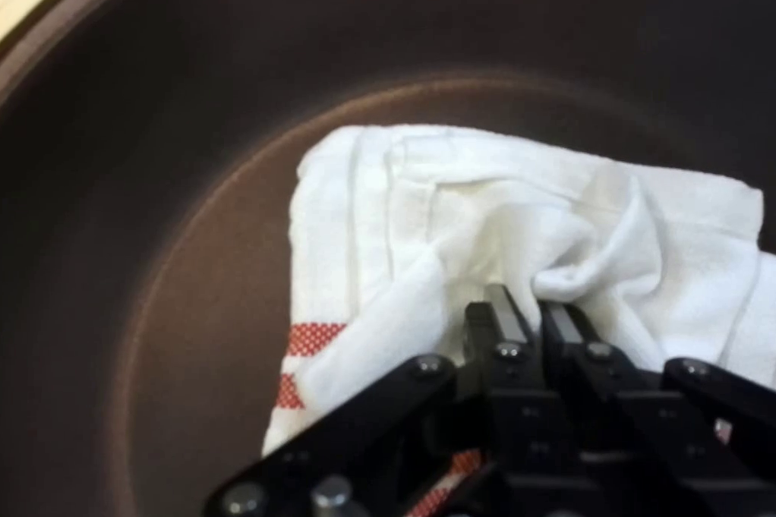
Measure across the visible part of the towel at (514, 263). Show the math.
Physical size ~ 13.2 cm
Endpoints: (291, 291), (758, 234)
Size in the image = sqrt((758 - 291)**2 + (291 - 234)**2) = 470 px
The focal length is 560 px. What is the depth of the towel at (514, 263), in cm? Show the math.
Depth = focal length * physical size / size in the image = 560 * 13.2 / 470 = 15.7 cm
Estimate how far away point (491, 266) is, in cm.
15.5
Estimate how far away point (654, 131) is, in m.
0.182
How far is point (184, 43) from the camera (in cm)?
16.2
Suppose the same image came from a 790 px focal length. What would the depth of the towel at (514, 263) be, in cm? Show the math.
Depth = focal length * physical size / size in the image = 790 * 13.2 / 470 = 22.2 cm
